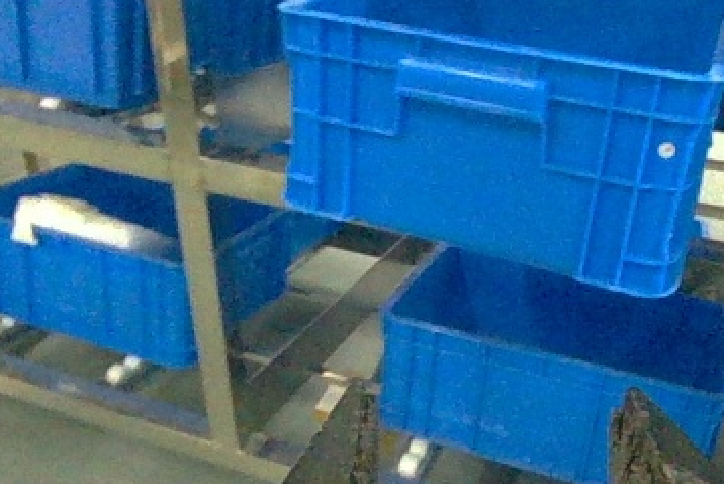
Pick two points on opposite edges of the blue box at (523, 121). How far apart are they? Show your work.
True span ≈ 30.3 cm
Endpoints: (291, 92), (708, 145)
Apparent span = √((708 − 291)² + (145 − 92)²) = 420 px
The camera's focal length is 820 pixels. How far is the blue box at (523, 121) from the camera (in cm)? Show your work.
Depth = focal length × true span ÷ apparent span = 820 × 30.3 ÷ 420 = 59.2 cm
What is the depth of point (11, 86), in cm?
92.4
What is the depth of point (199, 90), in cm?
78.2
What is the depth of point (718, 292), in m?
0.67
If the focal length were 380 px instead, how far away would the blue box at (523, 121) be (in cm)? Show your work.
Depth = focal length × true span ÷ apparent span = 380 × 30.3 ÷ 420 = 27.4 cm
